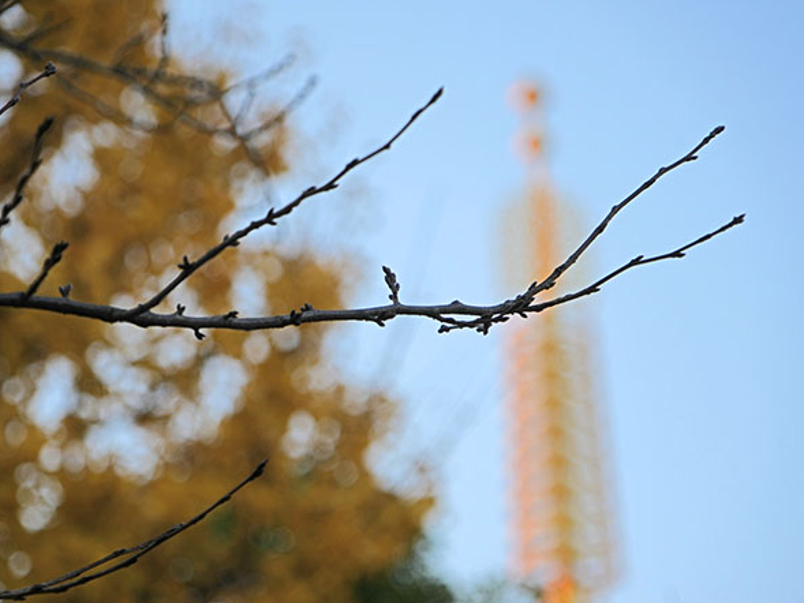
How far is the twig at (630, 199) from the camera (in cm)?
370.0
